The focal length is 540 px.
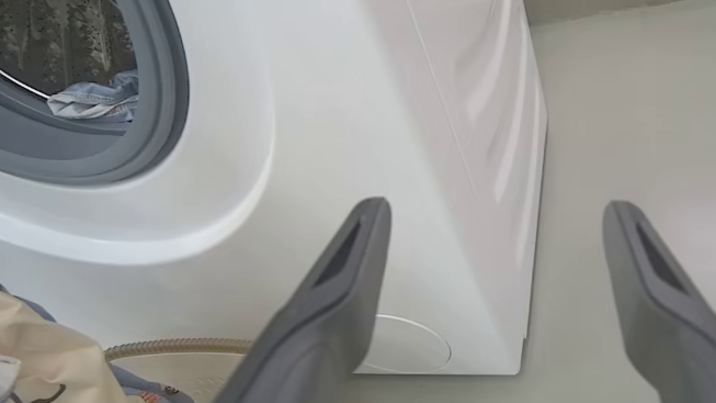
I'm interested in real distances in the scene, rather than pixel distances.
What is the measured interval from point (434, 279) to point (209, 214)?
17.7 cm

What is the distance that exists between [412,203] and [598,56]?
2.091 feet

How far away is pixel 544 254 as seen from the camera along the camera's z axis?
57.7cm

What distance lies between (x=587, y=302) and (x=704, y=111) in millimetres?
339

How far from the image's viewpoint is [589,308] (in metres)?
0.51

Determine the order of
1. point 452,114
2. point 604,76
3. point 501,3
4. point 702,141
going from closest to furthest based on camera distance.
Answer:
point 452,114 → point 501,3 → point 702,141 → point 604,76

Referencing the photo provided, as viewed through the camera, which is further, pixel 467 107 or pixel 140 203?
pixel 140 203

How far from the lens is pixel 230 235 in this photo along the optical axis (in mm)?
427

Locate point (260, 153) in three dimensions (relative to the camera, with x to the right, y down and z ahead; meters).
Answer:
(-0.062, -0.033, 0.372)

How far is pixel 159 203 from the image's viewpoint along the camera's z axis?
1.505 ft

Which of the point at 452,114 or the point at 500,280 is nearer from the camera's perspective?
the point at 452,114

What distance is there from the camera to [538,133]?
638mm

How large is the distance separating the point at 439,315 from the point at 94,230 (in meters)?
0.30

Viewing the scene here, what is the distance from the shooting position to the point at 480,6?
0.44 m

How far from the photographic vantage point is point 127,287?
531 millimetres

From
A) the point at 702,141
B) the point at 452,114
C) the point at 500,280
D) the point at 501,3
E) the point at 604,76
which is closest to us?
the point at 452,114

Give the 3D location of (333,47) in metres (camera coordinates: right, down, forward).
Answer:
(-0.013, -0.080, 0.281)

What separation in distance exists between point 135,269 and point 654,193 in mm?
528

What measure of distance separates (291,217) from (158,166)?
0.370 ft

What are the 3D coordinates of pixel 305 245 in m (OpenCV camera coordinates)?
(-0.035, 0.031, 0.412)

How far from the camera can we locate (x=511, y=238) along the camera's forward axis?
0.48 metres

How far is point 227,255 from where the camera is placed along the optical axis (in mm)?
447

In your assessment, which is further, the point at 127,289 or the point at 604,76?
the point at 604,76
